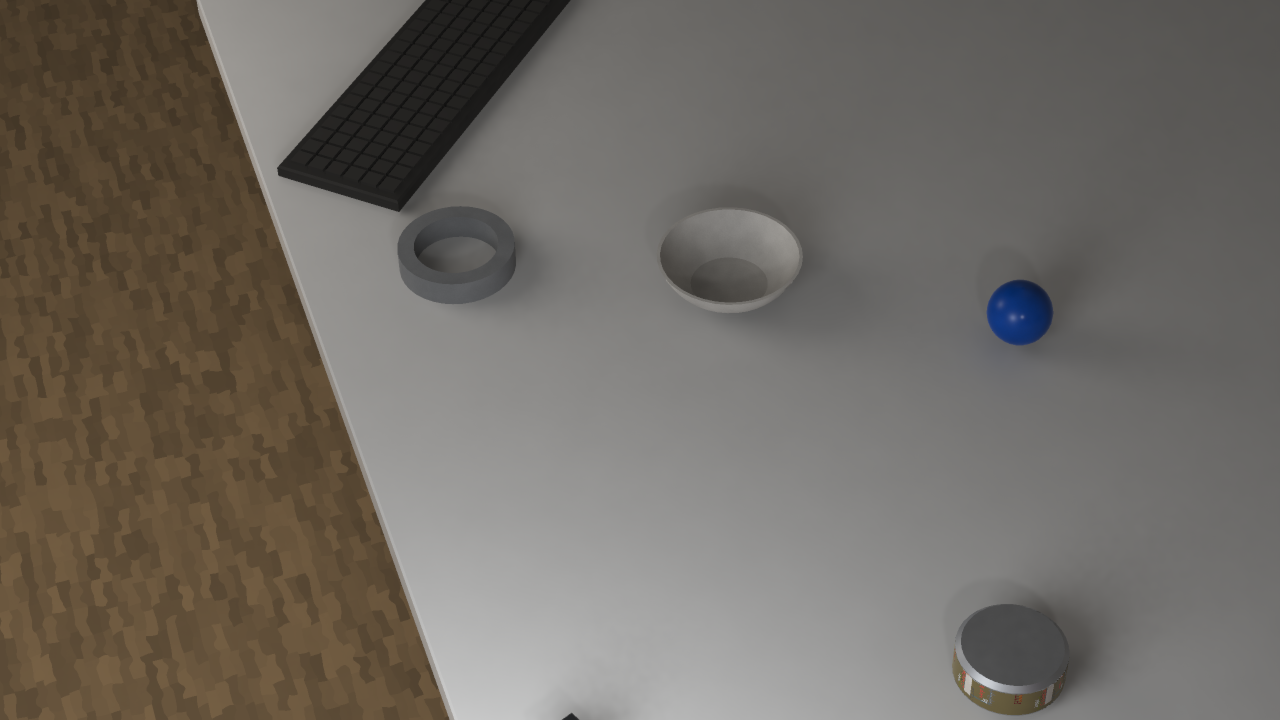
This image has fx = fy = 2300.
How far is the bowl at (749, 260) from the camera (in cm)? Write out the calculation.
Physical span ≈ 12.7 cm
Edges: (657, 260), (801, 260)
Span in the image = 801 − 657 = 144 px
Distance = focal length × physical span ÷ span in the image = 2300 × 12.7 ÷ 144 = 202.8 cm
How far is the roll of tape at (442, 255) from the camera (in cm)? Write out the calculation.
Physical span ≈ 10.5 cm
Edges: (398, 255), (515, 255)
Span in the image = 515 − 398 = 117 px
Distance = focal length × physical span ÷ span in the image = 2300 × 10.5 ÷ 117 = 206.4 cm
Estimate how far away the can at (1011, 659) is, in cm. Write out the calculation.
Physical span ≈ 8.3 cm
Edges: (954, 651), (1067, 668)
Span in the image = √((1067 − 954)² + (668 − 651)²) = 114 px
Distance = focal length × physical span ÷ span in the image = 2300 × 8.3 ÷ 114 = 167.5 cm
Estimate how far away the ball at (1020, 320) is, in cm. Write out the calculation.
Physical span ≈ 5.5 cm
Edges: (1020, 280), (1020, 345)
Span in the image = 345 − 280 = 65 px
Distance = focal length × physical span ÷ span in the image = 2300 × 5.5 ÷ 65 = 194.6 cm
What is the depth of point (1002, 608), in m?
1.74
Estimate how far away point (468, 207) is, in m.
2.10
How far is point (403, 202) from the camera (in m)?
2.13
